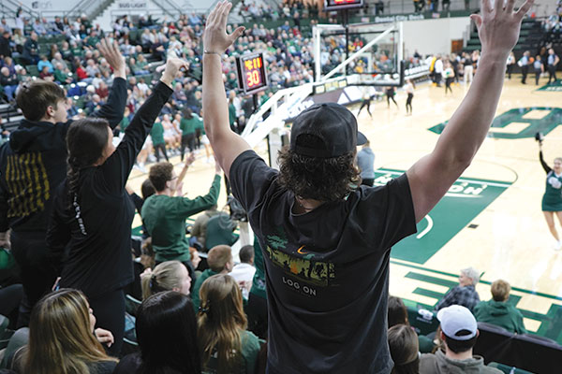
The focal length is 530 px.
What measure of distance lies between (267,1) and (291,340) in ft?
110

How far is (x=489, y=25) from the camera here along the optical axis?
1238 millimetres

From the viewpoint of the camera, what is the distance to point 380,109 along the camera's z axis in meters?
20.3

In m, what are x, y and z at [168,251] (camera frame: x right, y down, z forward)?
(-1.02, 0.59, 4.79)

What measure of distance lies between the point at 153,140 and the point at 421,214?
13.2m

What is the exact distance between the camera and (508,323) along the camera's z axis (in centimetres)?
451

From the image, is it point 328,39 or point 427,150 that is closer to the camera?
point 427,150

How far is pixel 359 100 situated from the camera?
21.5 metres

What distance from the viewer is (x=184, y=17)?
24047 mm

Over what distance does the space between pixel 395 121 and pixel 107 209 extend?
16.2 m

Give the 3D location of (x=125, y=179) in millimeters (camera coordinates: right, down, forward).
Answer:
(-758, -39, 2596)

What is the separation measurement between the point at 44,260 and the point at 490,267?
583 cm

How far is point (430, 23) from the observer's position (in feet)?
103

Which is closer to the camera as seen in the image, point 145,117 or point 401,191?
point 401,191

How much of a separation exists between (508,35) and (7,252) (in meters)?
3.44

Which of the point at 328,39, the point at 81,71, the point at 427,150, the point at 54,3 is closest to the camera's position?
the point at 427,150

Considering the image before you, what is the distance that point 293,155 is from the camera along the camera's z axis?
55.2 inches

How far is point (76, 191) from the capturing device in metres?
2.56

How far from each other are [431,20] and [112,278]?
31.9m

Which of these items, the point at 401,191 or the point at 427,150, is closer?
the point at 401,191

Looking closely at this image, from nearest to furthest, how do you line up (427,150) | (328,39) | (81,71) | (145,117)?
1. (145,117)
2. (427,150)
3. (81,71)
4. (328,39)

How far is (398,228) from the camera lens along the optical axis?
128 centimetres

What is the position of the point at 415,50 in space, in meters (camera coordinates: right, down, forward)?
(7.87, -7.98, 31.09)
